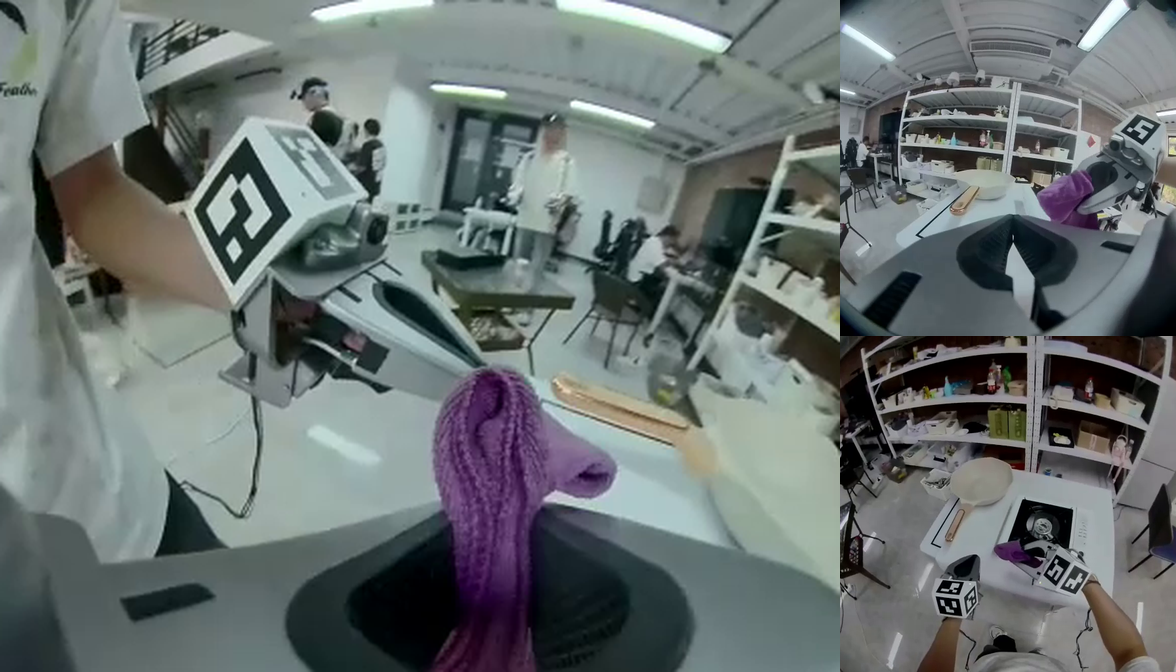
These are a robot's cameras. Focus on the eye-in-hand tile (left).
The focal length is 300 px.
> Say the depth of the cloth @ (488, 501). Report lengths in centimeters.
7.9 cm.
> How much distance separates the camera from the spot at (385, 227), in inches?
7.9 in.
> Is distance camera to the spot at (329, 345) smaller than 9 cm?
No.
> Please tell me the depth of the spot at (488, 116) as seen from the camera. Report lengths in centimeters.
492.5 cm.
